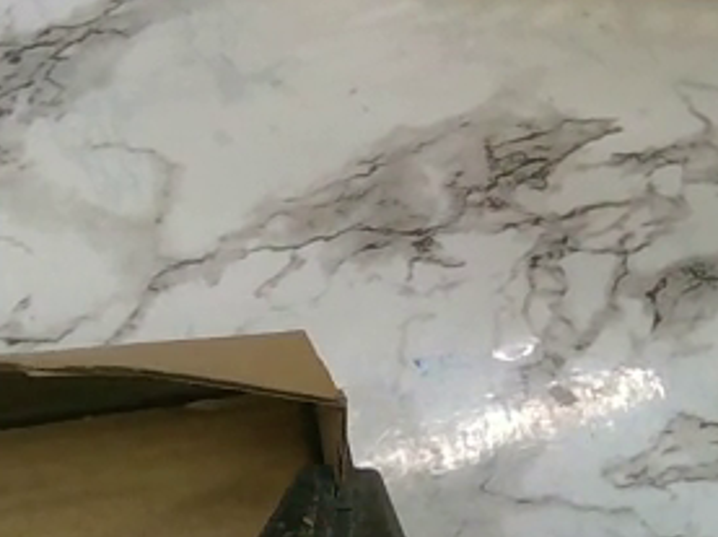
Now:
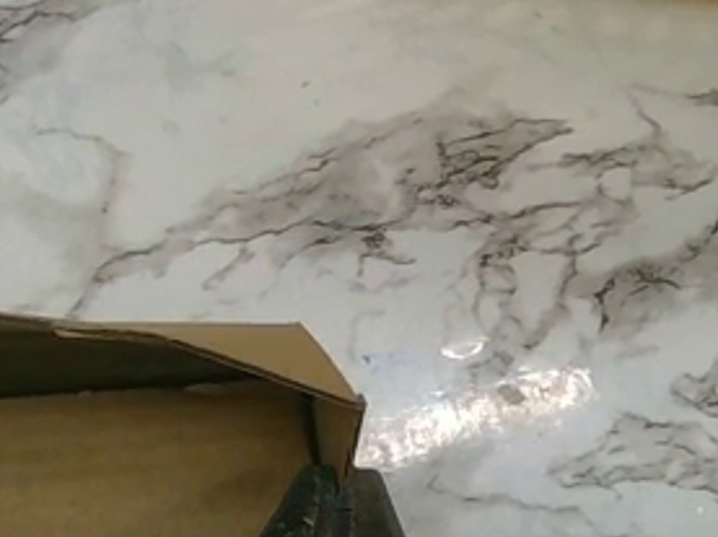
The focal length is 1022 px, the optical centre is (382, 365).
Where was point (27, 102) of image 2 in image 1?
[82, 118]
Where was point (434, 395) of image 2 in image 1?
[485, 398]
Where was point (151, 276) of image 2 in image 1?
[205, 284]
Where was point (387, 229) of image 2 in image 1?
[436, 233]
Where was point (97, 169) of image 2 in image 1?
[151, 182]
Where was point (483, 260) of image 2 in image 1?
[533, 262]
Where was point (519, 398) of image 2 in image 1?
[571, 399]
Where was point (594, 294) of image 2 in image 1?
[646, 293]
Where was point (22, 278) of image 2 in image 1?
[80, 290]
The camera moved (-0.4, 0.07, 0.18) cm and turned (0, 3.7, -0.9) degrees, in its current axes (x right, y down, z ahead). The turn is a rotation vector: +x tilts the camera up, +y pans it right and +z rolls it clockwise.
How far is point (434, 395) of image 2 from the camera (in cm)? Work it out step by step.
In image 1: (485, 398)
Lens distortion: small
Corrected for the turn = (485, 398) rotated by (0, -3.7, 0.9) degrees = (418, 399)
Parallax in x = 418 - 434 = -16 px
Pixels from centre = 418 - 382 = 36 px
Depth = (focal length * move right - pixels from centre * move ahead) / parallax = (1022 * (-0.4) - 36 * 0.18) / (-16) = (-408.8 - 6.48) / (-16) = -415.28 / (-16) = 26.0 cm
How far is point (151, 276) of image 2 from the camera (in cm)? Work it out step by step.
In image 1: (205, 284)
Lens distortion: small
Corrected for the turn = (205, 284) rotated by (0, -3.7, 0.9) degrees = (137, 280)
Parallax in x = 137 - 151 = -14 px
Pixels from centre = 137 - 382 = -245 px
Depth = (focal length * move right - pixels from centre * move ahead) / parallax = (1022 * (-0.4) - (-245) * 0.18) / (-14) = (-408.8 - (-44.1)) / (-14) = -364.7 / (-14) = 26.1 cm
